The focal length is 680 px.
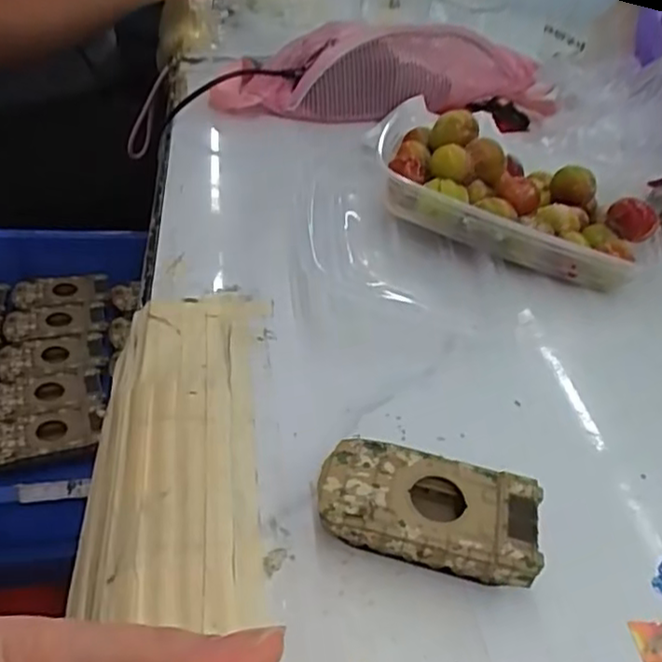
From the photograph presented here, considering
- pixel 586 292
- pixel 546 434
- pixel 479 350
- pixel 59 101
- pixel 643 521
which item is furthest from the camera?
pixel 59 101

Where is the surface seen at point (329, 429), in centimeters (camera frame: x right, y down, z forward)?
(-0.1, 5.2, 36.2)

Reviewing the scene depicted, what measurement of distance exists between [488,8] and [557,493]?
101.1 centimetres

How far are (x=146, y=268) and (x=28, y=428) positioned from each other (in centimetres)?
22.4

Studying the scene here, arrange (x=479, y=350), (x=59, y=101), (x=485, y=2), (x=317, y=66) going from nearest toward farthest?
1. (x=479, y=350)
2. (x=317, y=66)
3. (x=59, y=101)
4. (x=485, y=2)

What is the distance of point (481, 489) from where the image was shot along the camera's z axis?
1.026 ft

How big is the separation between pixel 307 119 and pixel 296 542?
0.467 meters

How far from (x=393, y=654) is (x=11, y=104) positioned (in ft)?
2.409

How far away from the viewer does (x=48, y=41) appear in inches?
27.79

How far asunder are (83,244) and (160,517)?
0.505m

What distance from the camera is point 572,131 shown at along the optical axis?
61.8cm

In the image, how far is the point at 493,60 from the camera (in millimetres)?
709

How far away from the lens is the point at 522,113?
2.435ft

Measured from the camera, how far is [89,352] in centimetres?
67.2

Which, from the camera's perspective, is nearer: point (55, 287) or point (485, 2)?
point (55, 287)

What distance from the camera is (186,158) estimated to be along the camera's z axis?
629 mm

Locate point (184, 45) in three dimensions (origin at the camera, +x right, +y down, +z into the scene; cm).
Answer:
(-15.9, -30.9, 74.2)

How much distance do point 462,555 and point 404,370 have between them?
0.136m

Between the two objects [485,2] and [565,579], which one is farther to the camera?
[485,2]

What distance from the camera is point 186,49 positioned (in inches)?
29.28

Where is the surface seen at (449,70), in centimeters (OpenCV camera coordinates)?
(12.7, -27.9, 73.4)

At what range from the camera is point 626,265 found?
0.475m

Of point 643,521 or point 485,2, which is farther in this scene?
point 485,2
